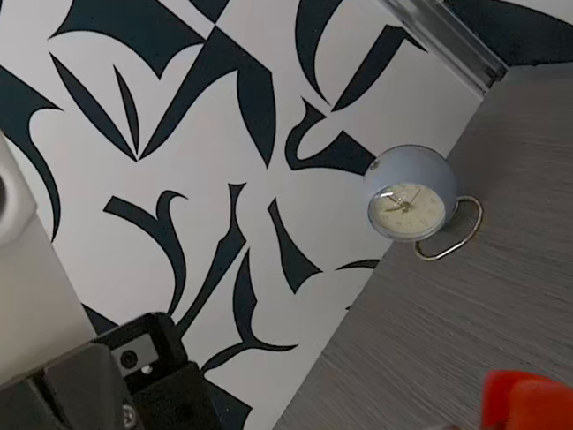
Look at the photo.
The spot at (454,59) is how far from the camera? 77 centimeters.
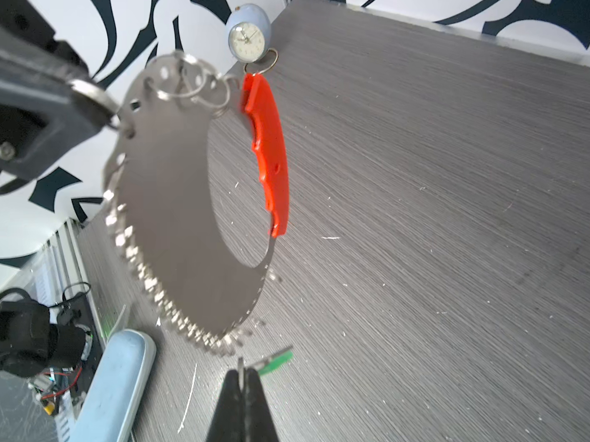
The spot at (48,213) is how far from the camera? 56 centimeters.
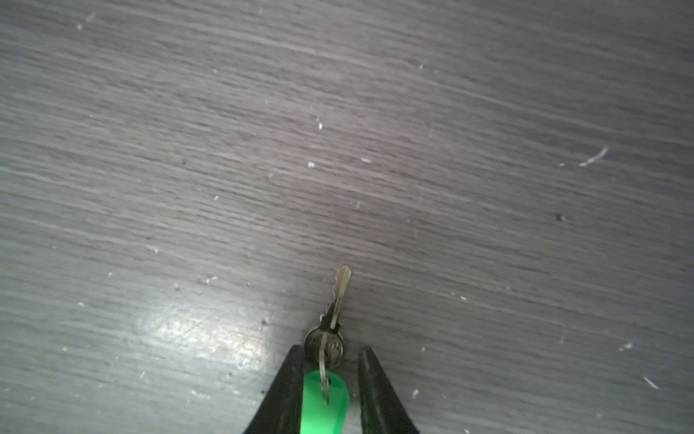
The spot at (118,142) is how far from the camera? 10 centimeters.
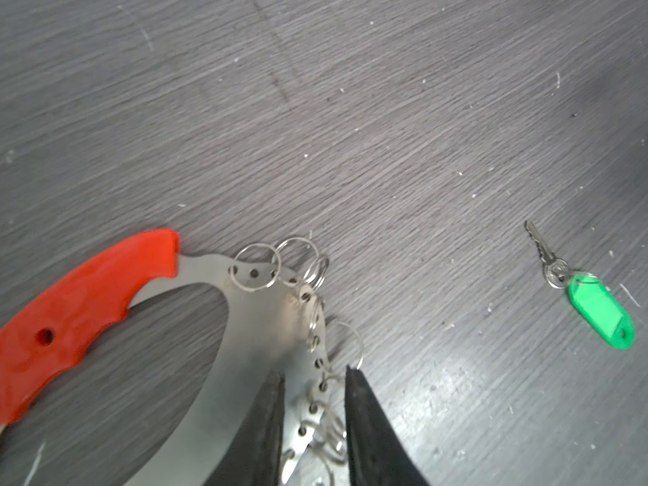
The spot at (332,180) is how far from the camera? 15 centimeters.
